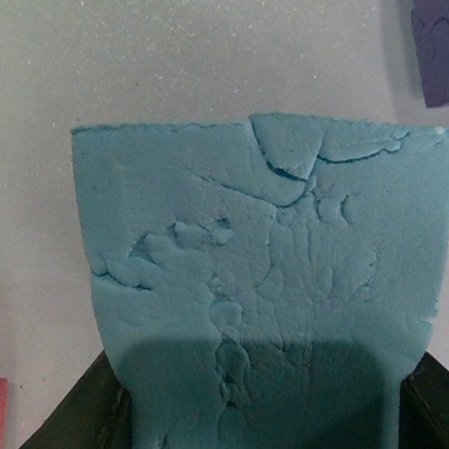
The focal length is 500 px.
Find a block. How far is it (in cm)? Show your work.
Position in the image: (265, 305)
Edge pixels: (94, 308), (435, 308)
Size in pixels = 435 - 94 = 341 px
Actual size: about 5.1 cm
Depth = focal length * actual size / size in pixels = 500 * 5.1 / 341 = 7.5 cm
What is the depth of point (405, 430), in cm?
7.9
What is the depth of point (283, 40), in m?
0.134
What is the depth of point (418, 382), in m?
0.076
